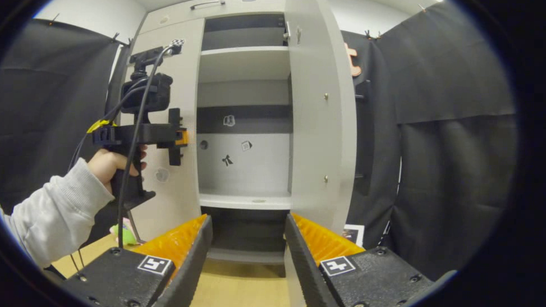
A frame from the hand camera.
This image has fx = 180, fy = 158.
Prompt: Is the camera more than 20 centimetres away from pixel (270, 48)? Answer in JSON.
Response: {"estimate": true}

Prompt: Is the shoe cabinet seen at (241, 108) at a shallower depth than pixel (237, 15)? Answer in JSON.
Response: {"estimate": false}

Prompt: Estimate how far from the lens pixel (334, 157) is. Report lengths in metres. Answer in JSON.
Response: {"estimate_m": 0.165}

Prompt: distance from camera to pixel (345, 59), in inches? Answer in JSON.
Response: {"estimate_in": 5.4}

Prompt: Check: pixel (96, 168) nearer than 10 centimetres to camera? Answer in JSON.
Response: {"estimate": false}

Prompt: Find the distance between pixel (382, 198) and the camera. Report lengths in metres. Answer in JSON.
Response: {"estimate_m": 0.977}

